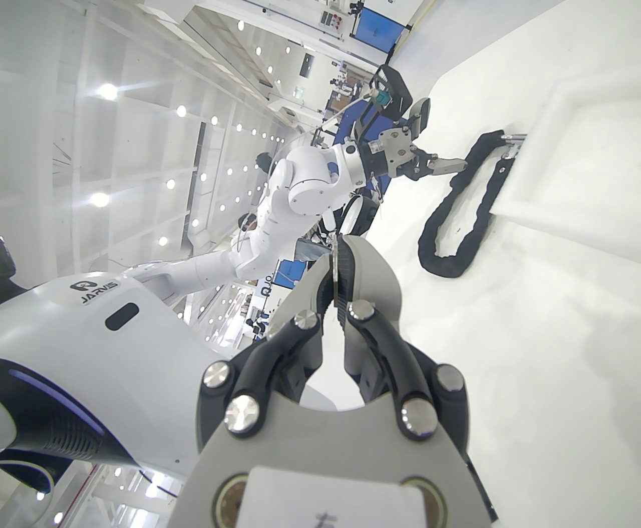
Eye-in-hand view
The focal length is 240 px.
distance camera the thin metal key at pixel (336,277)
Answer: 0.11 metres
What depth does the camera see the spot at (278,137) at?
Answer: 6.50 metres
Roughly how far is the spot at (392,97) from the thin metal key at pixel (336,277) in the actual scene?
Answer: 0.27 metres
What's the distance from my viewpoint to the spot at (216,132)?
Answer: 5.08 metres
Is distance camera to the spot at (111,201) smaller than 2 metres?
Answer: no
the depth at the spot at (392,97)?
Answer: 0.29 metres
